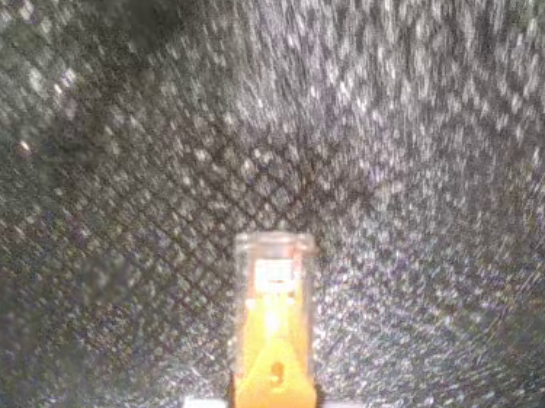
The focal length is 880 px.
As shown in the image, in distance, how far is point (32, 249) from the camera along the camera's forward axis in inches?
14.07

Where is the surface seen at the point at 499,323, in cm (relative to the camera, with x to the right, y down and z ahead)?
(9.5, 5.0, 36.9)

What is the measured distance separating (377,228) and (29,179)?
0.464 feet

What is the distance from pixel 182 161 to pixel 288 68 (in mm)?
57

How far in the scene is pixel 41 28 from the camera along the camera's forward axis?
1.147 feet

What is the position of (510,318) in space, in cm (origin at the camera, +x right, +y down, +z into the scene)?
(10.0, 4.8, 37.0)

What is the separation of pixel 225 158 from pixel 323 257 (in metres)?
0.057

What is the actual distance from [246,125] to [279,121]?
0.014m

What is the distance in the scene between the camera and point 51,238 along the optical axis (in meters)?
0.357

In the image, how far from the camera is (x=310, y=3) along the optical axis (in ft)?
1.168

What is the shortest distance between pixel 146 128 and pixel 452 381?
0.539 feet

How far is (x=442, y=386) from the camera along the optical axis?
0.369 m

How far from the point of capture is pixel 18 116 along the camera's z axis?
353mm

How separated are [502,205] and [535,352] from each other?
0.064 metres

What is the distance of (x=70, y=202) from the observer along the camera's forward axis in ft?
1.170

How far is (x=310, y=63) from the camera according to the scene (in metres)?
0.358

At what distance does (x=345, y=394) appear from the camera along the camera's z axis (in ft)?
1.207

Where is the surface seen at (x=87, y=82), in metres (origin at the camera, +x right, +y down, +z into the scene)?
(-0.073, -0.048, 0.353)
